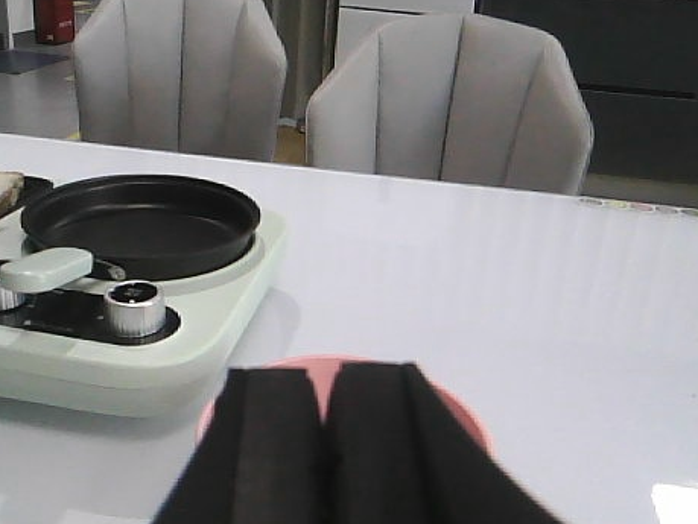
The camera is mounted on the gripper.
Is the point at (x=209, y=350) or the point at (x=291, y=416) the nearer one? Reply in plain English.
When the point at (x=209, y=350) and the point at (x=291, y=416) are compared by distance to the camera, the closer is the point at (x=291, y=416).

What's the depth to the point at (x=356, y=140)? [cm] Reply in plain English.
The camera sees the point at (x=356, y=140) at a depth of 131.2 cm.

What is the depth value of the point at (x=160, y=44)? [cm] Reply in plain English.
The estimated depth of the point at (x=160, y=44) from the camera is 173.9 cm.

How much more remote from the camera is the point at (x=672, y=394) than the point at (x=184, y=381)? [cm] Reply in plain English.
From the camera, the point at (x=672, y=394) is more distant than the point at (x=184, y=381) by 12.6 cm.

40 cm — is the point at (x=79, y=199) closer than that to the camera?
No

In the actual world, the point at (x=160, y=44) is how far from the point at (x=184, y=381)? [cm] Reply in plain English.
Taking depth into account, the point at (x=160, y=44) and the point at (x=184, y=381) are 150.9 cm apart.

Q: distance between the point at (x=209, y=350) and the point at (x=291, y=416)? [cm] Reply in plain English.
A straight line from the point at (x=209, y=350) to the point at (x=291, y=416) would be 30.7 cm long.

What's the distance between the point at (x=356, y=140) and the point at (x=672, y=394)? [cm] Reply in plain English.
The 3D distance between the point at (x=356, y=140) and the point at (x=672, y=394) comes to 87.1 cm.

